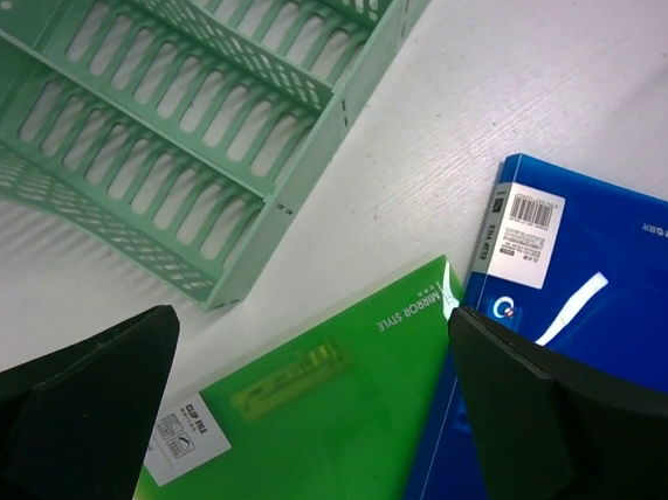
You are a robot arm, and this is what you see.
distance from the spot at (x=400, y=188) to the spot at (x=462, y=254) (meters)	0.070
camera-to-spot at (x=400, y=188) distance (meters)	0.362
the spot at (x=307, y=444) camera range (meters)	0.352
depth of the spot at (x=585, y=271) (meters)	0.332
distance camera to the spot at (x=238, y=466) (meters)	0.355
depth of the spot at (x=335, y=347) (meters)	0.352
